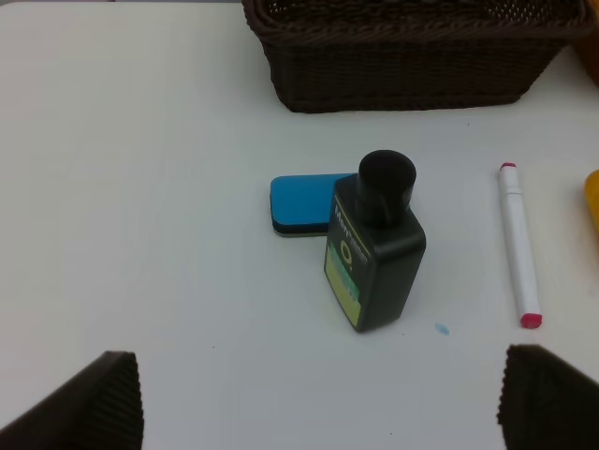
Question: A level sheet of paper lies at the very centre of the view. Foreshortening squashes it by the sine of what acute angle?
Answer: About 54°

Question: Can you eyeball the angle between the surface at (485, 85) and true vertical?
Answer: About 10°

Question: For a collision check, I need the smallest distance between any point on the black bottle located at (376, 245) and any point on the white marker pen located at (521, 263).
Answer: About 9 centimeters

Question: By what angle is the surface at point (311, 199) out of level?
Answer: About 3°

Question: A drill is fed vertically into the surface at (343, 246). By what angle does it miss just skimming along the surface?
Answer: About 1°

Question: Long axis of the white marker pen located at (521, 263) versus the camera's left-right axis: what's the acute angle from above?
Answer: About 85°

